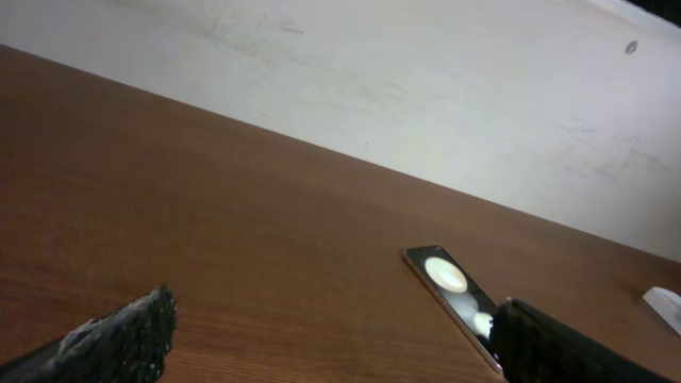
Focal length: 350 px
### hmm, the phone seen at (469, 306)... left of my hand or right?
right

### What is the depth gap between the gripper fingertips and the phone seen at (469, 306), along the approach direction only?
9.0 in

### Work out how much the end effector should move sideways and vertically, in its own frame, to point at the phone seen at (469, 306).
5.9 in right, then 8.7 in down

